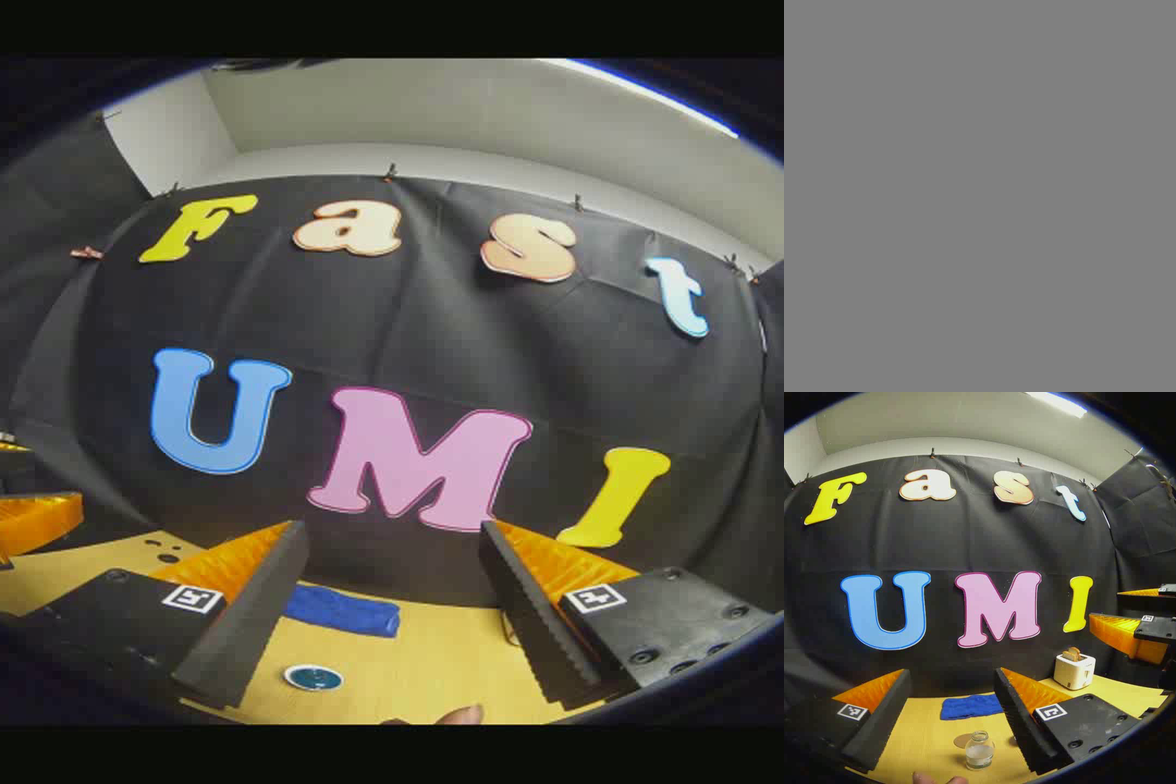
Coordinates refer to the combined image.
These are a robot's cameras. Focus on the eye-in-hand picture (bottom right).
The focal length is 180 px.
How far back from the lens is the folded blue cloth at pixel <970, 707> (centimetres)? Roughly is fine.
The camera is 56cm from the folded blue cloth at pixel <970, 707>.
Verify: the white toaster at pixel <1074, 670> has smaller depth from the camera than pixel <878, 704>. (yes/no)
no
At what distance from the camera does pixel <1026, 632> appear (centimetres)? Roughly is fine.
Approximately 69cm.
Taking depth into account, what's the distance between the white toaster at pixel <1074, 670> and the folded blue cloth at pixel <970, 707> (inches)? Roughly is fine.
19in
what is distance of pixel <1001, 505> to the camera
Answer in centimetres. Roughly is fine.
Its depth is about 69cm.
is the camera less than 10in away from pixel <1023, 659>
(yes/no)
no
